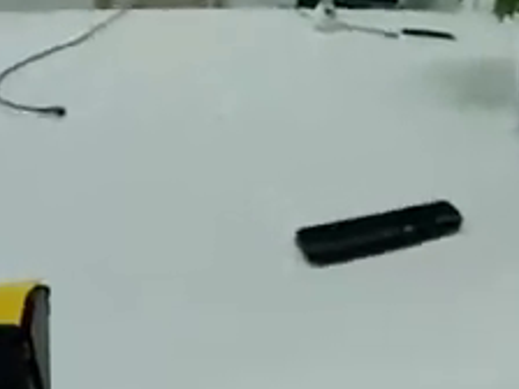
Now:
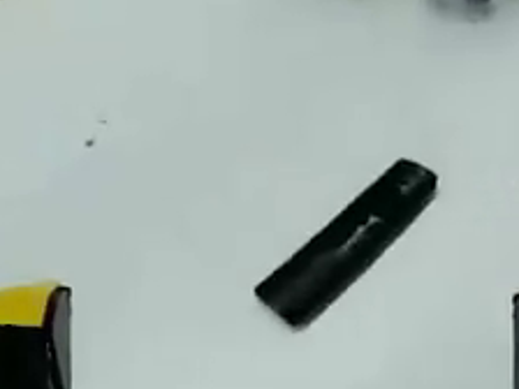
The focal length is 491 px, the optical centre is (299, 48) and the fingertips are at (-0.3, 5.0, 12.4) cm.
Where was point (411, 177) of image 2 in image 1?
[447, 214]
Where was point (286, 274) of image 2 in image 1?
[326, 232]
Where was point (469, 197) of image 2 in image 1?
[483, 244]
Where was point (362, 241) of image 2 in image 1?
[395, 236]
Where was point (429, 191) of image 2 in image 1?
[454, 227]
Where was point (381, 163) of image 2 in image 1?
[429, 201]
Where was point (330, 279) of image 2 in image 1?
[357, 248]
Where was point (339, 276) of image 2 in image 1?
[365, 249]
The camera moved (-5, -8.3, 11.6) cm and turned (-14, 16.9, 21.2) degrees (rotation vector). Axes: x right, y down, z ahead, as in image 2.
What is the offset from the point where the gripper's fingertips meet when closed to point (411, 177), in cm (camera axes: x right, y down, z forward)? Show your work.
Same point in image 1: (447, 214)
Lens distortion: significant, but it mostly cancels in the depth
With the camera's turn undone = (447, 214) rotated by (14, -16.9, -21.2) degrees = (322, 52)
Disparity in y = 52 − 177 = -125 px
Pixels from centre = 52 − 48 = 4 px
Depth = (focal length × move down − pixels from centre × move ahead) ÷ disparity = (491 × (-8.3) − 4 × 11.6) ÷ (-125) = (-4075.3 − 46.4) ÷ (-125) = -4121.7 ÷ (-125) = 33.0 cm
Right of the camera ≈ 7.8 cm
Down from the camera ≈ 9.0 cm
From the fingertips = (right, down, depth) − fingertips = (7.8, 9.0, 33.0) − (-0.3, 5.0, 12.4) = (8.1, 4.0, 20.6) cm
Would the fingertips close on that exact spot? no
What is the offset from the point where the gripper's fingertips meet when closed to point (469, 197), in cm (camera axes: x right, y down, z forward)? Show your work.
Same point in image 1: (483, 244)
Lens distortion: significant, but it mostly cancels in the depth
With the camera's turn undone = (483, 244) rotated by (14, -16.9, -21.2) degrees = (358, 64)
Disparity in y = 64 − 197 = -133 px
Pixels from centre = 64 − 48 = 16 px
Depth = (focal length × move down − pixels from centre × move ahead) ÷ disparity = (491 × (-8.3) − 16 × 11.6) ÷ (-133) = (-4075.3 − 185.6) ÷ (-133) = -4260.9 ÷ (-133) = 32.0 cm
Right of the camera ≈ 12.0 cm
Down from the camera ≈ 10.6 cm
From the fingertips = (right, down, depth) − fingertips = (12.0, 10.6, 32.0) − (-0.3, 5.0, 12.4) = (12.3, 5.6, 19.6) cm
Would the fingertips close on that exact spot? no
